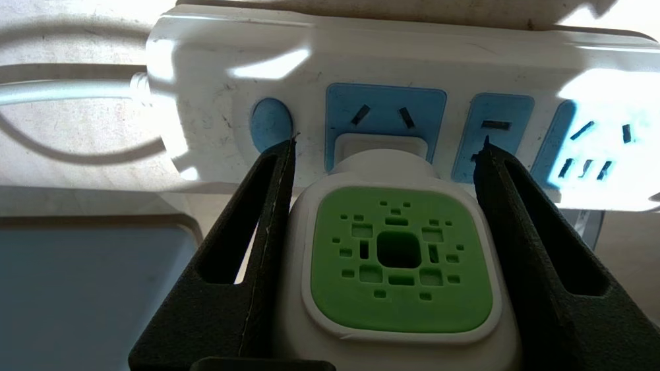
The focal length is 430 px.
Pixel (x=175, y=328) is how far from the power strip at pixel (x=428, y=73) (cm)? Just the number. 8.9
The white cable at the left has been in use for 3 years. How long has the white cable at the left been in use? The white cable has been in use for 3 years.
the depth at the power strip at pixel (x=428, y=73) (cm)? Just the number. 11.7
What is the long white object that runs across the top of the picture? A power strip
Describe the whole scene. Two black gripper fingers are on either side of a pale object with a green, patterned face. Behind it, a white power strip with blue socket panels lies across a light surface, partly in bright sunlight. A flat grey-blue object is at the lower left.
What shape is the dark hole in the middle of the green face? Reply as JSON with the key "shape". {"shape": "rounded square"}
Between pixel (x=499, y=14) and pixel (x=206, y=26), what's the distance (cm)? Just the number. 9.8
